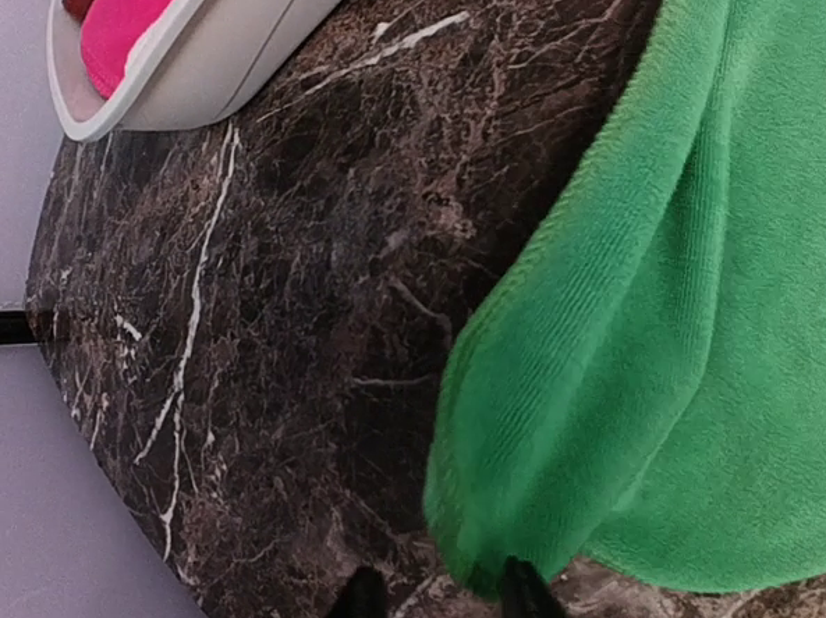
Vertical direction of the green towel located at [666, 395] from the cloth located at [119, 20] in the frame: down
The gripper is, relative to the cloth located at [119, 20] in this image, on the right.
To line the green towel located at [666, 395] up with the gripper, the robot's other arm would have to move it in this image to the left.
